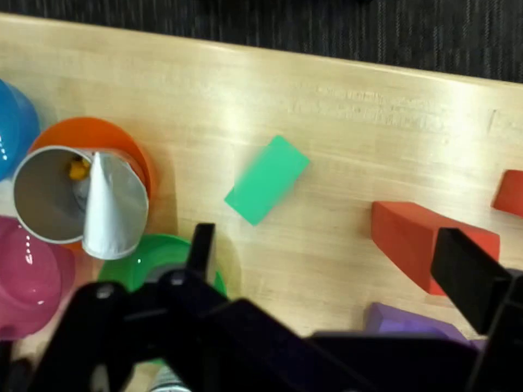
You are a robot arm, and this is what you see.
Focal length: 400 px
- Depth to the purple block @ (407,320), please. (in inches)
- Around 14 inches.
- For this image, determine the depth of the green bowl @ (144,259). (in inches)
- Around 15 inches.
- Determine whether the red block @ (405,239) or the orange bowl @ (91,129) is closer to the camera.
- The red block.
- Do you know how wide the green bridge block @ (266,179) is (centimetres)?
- Around 4 centimetres.
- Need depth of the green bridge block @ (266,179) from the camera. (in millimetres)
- Around 335 millimetres.
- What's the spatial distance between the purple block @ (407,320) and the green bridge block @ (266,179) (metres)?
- Around 0.17 metres.
